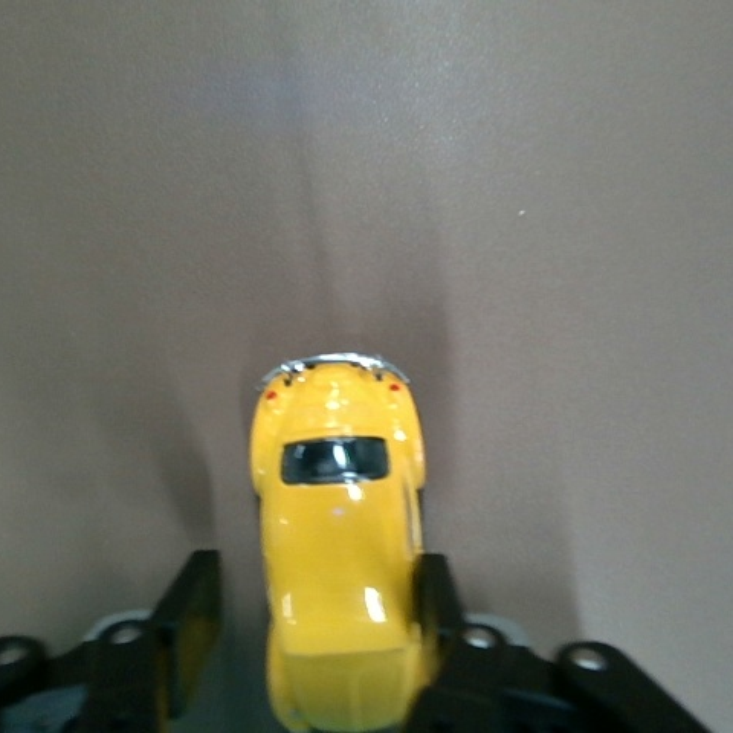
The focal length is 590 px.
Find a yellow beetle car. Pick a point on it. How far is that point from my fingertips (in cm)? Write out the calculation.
Where the fingertips would meet: pixel (322, 584), depth ~ 16.4 cm
Yellow beetle car: pixel (338, 454), depth ~ 13.6 cm
Forward = object depth - fingertip depth = 13.6 - 16.4 = -2.8 cm
Right of the fingertips ~ 0.6 cm
Down from the fingertips ~ -4.0 cm
Total distance = sqrt(forward**2 + right**2 + down**2) = sqrt((-2.8)**2 + 0.6**2 + (-4.0)**2) = 4.9 cm
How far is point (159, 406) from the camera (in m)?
0.167
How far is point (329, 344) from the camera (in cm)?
16.6
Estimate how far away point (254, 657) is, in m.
0.177
